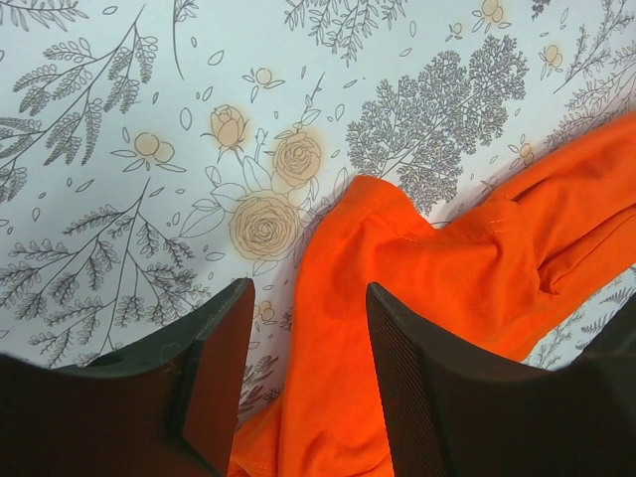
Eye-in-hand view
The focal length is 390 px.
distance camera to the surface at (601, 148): 26.3 centimetres
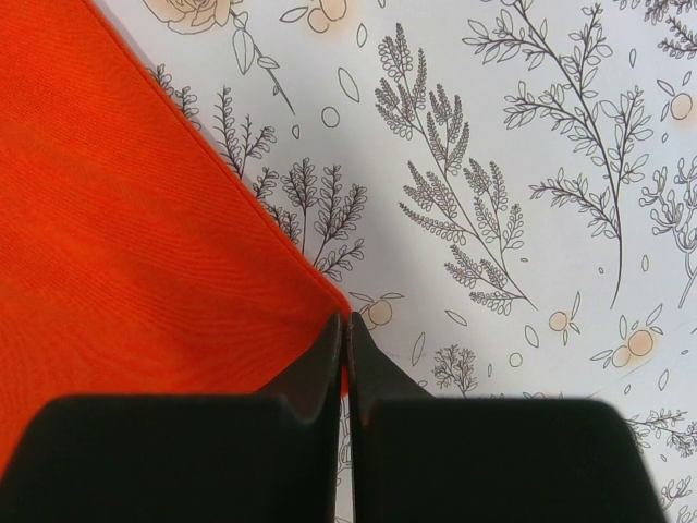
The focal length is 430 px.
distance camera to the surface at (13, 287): 13.1 centimetres
